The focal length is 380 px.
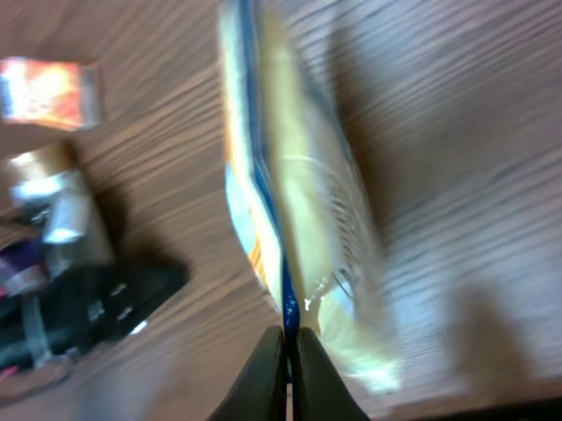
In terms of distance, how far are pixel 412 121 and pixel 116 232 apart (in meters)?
0.30

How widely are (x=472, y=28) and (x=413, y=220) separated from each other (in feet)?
0.45

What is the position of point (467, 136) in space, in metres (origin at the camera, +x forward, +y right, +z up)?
(0.258, 0.129, 0.051)

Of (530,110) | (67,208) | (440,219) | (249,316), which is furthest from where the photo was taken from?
(249,316)

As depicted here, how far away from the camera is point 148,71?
1.020 ft

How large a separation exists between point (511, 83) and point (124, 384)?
1.661 feet

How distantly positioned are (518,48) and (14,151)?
447 millimetres

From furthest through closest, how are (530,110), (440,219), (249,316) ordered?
(249,316) > (440,219) > (530,110)

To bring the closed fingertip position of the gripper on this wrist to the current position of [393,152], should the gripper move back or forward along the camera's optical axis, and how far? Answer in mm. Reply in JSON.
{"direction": "forward", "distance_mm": 181}

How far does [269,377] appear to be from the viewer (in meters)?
0.07

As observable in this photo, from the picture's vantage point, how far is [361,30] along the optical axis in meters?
0.25

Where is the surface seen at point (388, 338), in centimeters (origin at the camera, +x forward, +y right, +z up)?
(33.5, 9.5, -11.4)

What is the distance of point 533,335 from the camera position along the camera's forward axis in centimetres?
29.4

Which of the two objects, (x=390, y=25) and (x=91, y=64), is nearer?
(x=390, y=25)

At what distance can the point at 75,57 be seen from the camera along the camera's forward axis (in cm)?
32.6

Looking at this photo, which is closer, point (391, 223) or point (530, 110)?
point (530, 110)

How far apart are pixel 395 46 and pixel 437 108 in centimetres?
5.1

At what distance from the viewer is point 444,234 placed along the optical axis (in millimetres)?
287

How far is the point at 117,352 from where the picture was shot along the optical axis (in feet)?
1.48

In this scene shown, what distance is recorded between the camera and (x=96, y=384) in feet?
1.59

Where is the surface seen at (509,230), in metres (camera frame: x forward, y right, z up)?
(0.272, 0.167, -0.015)

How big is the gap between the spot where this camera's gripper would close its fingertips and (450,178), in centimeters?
22.1

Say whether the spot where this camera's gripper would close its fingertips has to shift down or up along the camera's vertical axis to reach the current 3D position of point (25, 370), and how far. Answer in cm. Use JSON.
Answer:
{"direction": "down", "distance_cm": 8.9}

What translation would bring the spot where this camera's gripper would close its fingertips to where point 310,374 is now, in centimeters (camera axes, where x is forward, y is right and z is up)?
(-2.7, 0.3, 0.5)

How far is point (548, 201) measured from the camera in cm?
25.7

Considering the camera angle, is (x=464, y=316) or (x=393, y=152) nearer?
(x=393, y=152)

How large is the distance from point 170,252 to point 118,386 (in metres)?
0.23
